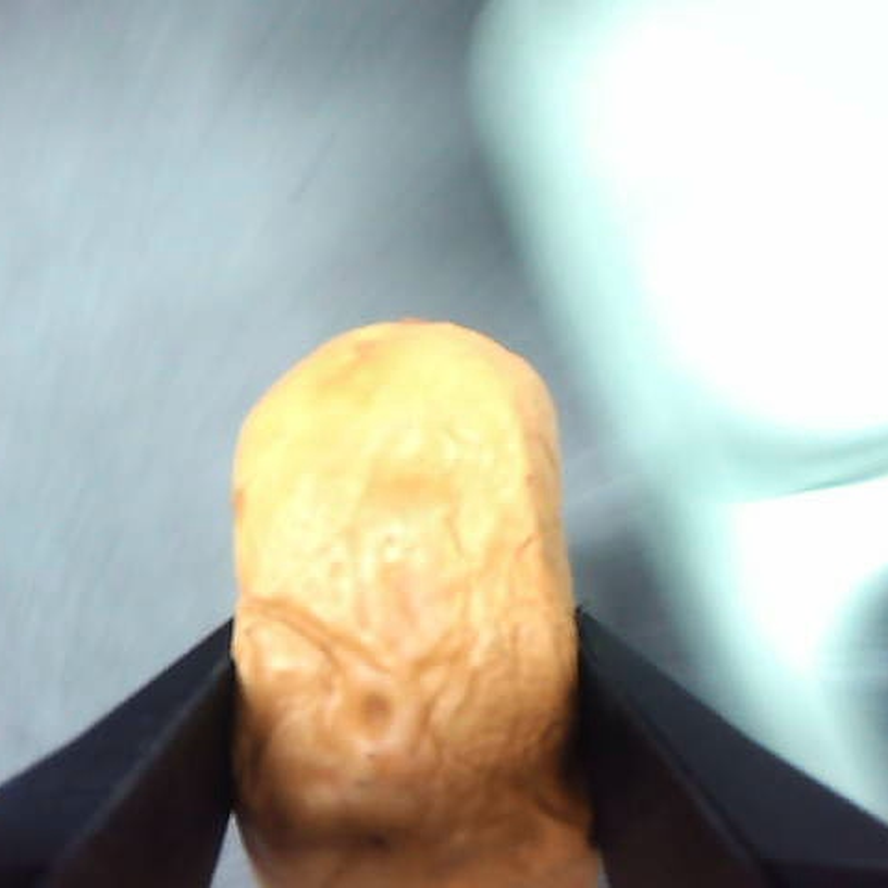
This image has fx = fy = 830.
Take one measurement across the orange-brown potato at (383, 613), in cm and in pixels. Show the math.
Actual size ≈ 4.2 cm
Endpoints: (235, 625), (573, 598)
Size in the image = √((573 − 235)² + (625 − 598)²) = 339 px
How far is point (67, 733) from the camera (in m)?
0.227
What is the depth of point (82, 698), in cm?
23.0
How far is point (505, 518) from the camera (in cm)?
10.2
